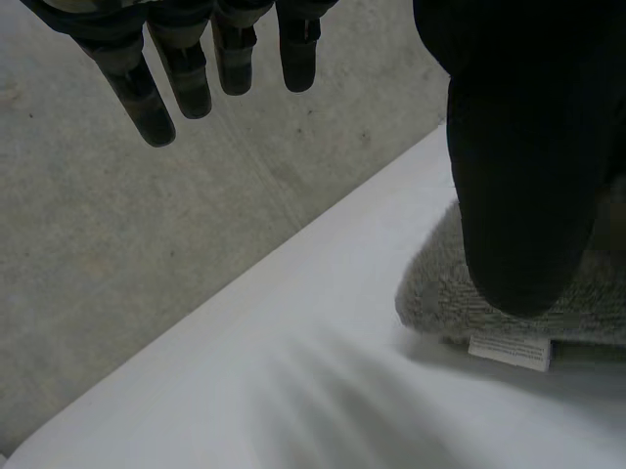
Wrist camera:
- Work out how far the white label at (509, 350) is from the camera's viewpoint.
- approx. 22.0 cm
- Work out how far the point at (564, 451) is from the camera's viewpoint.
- approx. 16.7 cm
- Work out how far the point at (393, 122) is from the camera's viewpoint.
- approx. 77.8 cm
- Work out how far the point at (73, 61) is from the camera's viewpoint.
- approx. 55.0 cm
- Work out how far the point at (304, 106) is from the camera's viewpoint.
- approx. 70.1 cm
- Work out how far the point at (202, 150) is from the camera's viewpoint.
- approx. 63.6 cm
